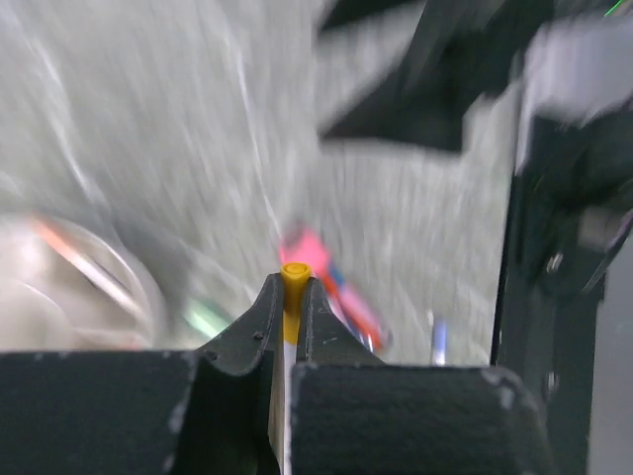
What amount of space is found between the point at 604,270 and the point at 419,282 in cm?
22.7

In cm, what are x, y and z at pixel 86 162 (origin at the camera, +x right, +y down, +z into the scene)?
(-22.1, -7.4, 37.0)

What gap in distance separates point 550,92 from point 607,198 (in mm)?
187

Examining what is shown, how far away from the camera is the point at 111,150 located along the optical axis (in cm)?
37.6

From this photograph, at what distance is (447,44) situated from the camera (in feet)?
0.413

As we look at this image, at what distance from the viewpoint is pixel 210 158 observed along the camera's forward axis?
0.391 m

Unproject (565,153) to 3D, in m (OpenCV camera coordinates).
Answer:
(0.265, -0.091, 0.406)

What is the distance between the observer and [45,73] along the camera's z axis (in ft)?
1.238

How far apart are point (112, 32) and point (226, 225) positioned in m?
0.234

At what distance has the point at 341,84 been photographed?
0.428 meters

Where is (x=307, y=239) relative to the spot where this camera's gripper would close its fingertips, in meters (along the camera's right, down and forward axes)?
(-0.002, -0.018, 0.213)

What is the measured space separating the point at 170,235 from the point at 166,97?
0.468 ft

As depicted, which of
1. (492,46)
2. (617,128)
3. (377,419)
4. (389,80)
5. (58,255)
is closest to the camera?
(377,419)

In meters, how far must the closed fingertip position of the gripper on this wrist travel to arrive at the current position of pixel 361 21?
0.170

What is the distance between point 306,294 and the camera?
0.398 ft

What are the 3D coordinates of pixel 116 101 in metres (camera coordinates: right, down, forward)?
(-0.199, -0.139, 0.384)

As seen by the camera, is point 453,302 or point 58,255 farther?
point 453,302

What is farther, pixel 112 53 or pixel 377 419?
pixel 112 53

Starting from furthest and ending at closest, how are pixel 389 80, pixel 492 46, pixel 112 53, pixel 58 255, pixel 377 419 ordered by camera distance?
pixel 112 53 → pixel 58 255 → pixel 389 80 → pixel 492 46 → pixel 377 419

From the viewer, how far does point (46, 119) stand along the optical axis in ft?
1.216

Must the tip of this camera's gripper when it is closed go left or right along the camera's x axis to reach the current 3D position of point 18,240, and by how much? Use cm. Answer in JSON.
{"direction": "left", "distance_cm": 20.6}

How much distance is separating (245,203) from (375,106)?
22.9 cm

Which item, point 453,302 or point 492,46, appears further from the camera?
point 453,302

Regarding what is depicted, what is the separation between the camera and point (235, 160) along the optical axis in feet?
1.295

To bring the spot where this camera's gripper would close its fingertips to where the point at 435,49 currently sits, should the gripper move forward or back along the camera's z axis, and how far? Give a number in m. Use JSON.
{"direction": "back", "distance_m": 0.020}

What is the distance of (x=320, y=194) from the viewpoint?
0.404m

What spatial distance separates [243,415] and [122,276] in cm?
26.5
